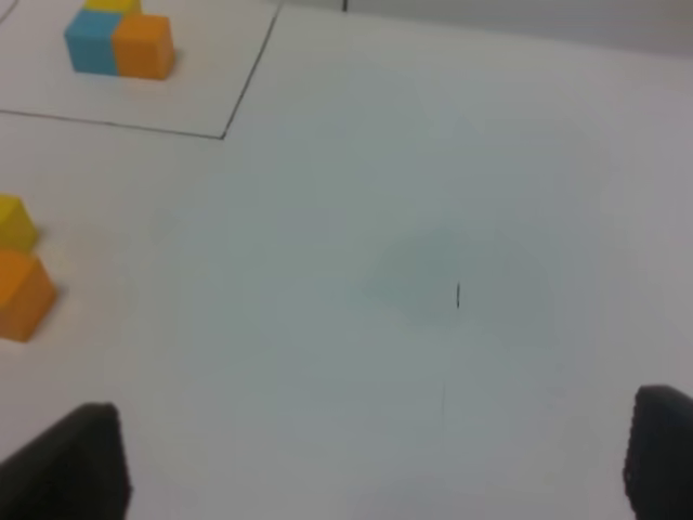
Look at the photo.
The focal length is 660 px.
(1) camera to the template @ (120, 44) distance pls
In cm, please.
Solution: Relative to the camera, the template @ (120, 44) sits at a depth of 58.5 cm.
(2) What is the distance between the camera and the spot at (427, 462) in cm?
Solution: The spot at (427, 462) appears at a camera distance of 38.2 cm.
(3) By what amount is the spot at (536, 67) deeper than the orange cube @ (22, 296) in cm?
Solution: Along the optical axis, the spot at (536, 67) is offset behind the orange cube @ (22, 296) by 24.0 cm.
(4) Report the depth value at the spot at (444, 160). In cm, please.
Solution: From the lens, the spot at (444, 160) is about 55.6 cm away.
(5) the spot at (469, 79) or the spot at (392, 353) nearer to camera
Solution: In the comparison between the spot at (469, 79) and the spot at (392, 353), the closer to the camera is the spot at (392, 353).
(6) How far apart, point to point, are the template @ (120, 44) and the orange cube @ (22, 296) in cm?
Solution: The estimated distance from the orange cube @ (22, 296) to the template @ (120, 44) is 27.4 cm.
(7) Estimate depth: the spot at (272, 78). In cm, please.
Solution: The photo places the spot at (272, 78) at a depth of 62.1 cm.
